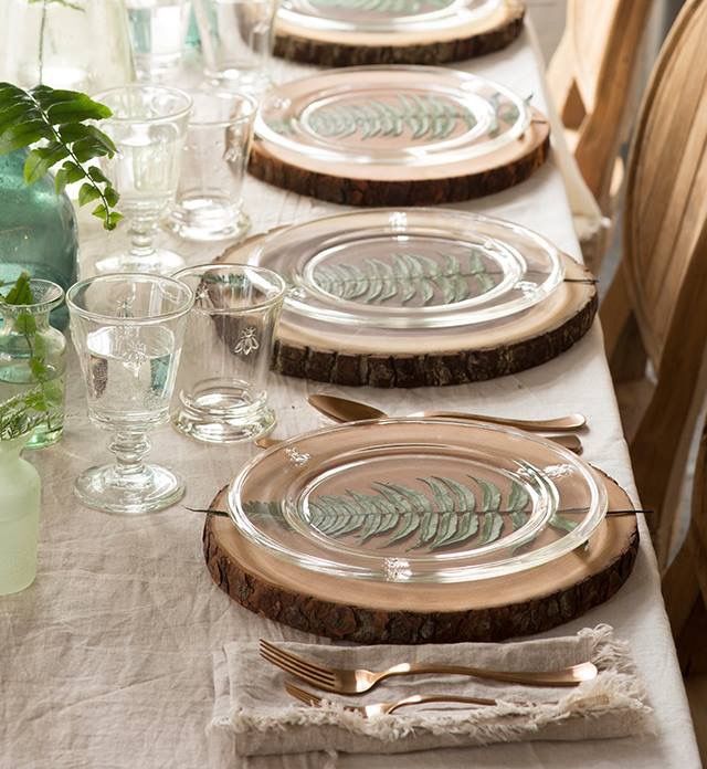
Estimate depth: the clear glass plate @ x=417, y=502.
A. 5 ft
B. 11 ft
A
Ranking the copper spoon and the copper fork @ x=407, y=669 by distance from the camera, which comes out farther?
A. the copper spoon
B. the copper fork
A
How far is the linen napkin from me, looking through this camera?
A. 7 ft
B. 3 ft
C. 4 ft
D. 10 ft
C
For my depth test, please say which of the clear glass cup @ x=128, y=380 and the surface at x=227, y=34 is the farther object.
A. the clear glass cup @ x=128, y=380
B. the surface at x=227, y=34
B
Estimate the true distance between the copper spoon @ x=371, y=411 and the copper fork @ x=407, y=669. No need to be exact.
1 ft
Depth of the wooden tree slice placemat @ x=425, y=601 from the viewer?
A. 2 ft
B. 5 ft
B
